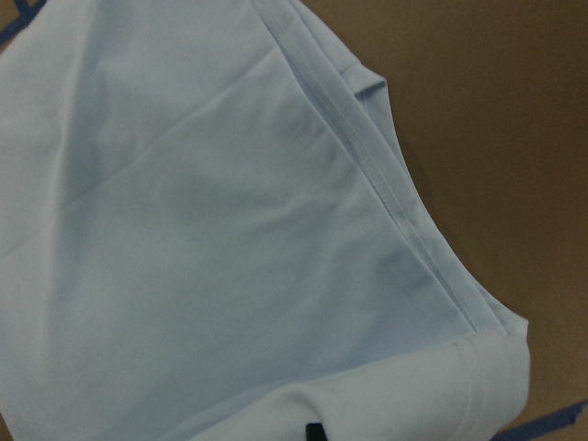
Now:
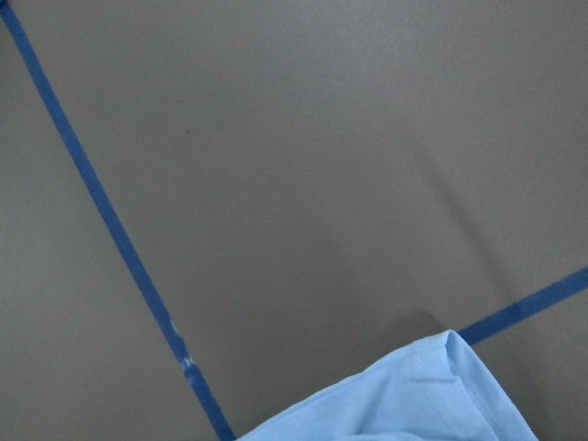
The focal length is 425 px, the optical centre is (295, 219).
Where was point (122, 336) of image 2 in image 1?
out of view
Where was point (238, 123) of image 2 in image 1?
out of view
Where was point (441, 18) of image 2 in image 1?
out of view
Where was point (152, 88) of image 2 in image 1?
out of view
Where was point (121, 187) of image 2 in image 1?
out of view
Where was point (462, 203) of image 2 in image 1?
out of view
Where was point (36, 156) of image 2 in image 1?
out of view
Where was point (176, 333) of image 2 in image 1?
out of view
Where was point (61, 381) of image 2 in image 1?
out of view
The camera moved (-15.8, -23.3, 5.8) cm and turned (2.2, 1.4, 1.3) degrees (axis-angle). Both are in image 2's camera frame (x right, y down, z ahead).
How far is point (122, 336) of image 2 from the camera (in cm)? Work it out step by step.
Match in image 1: out of view, so can't triangulate
Depth ≈ 27.1 cm
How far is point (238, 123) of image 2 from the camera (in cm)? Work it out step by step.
Match in image 1: out of view, so can't triangulate
Depth ≈ 26.0 cm
